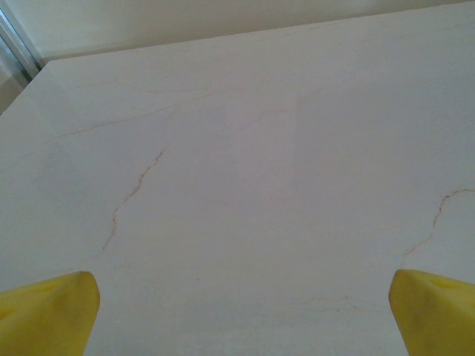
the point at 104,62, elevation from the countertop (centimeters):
0.0
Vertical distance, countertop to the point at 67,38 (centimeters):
2.1
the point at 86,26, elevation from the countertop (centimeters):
3.1
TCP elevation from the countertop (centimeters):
6.7
